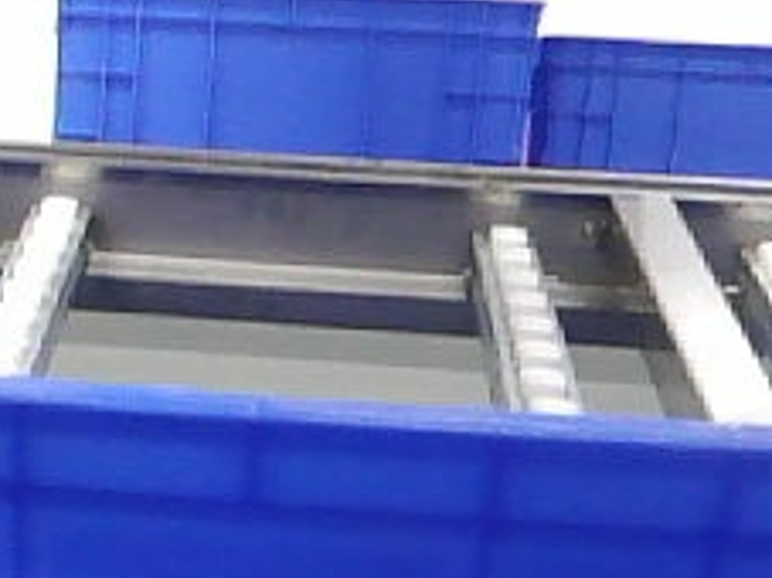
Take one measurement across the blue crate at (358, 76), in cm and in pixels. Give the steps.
True size: about 37.9 cm
Edges: (61, 62), (527, 83)
Size in pixels = sqrt((527 - 61)^2 + (83 - 62)^2) = 466 px
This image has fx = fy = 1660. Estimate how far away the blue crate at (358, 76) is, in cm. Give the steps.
Depth = focal length * true size / size in pixels = 1660 * 37.9 / 466 = 135.0 cm
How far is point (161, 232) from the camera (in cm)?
109.3
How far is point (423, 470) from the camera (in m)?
0.466
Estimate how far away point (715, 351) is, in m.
0.845
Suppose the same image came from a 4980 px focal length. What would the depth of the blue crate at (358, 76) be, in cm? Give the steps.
Depth = focal length * true size / size in pixels = 4980 * 37.9 / 466 = 405.0 cm
